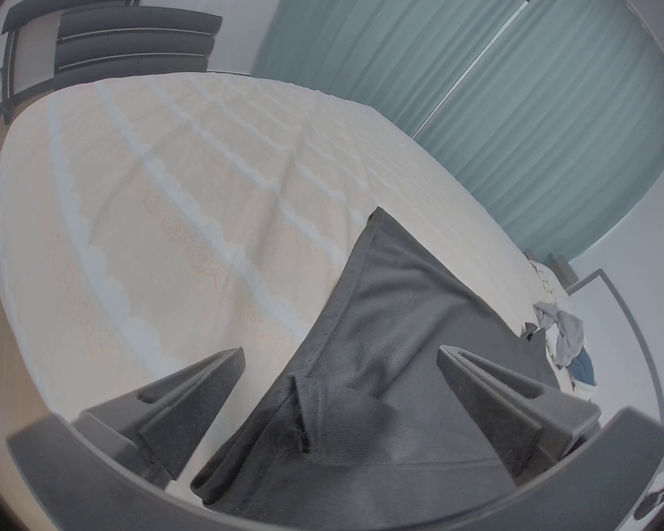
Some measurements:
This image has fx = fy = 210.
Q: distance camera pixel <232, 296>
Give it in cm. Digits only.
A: 12.0
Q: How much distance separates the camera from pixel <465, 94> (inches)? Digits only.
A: 36.0
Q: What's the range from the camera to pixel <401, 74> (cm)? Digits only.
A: 100.9
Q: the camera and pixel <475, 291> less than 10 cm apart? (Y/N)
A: N
